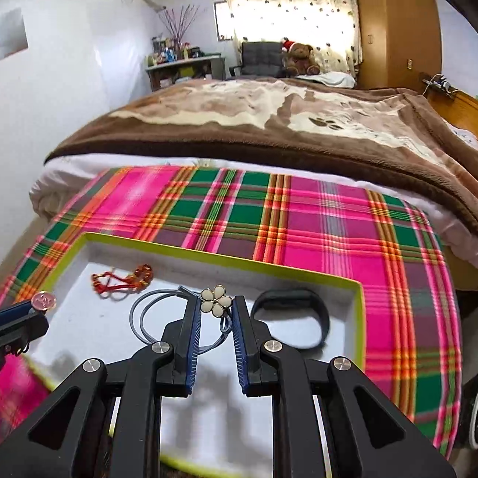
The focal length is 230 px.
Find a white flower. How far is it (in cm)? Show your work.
Location: (214, 301)
Edges: (216, 286), (216, 317)
Apparent size = 317 - 286 = 31 px
Physical size ≈ 1.6 cm
Depth = focal length × physical size / apparent size = 230 × 1.6 / 31 = 11.9 cm
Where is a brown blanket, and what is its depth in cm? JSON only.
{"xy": [381, 136], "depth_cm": 57.1}
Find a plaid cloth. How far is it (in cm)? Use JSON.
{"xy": [369, 238], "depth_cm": 21.0}
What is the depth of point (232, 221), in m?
0.254
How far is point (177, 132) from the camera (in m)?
0.489
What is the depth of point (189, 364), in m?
0.073
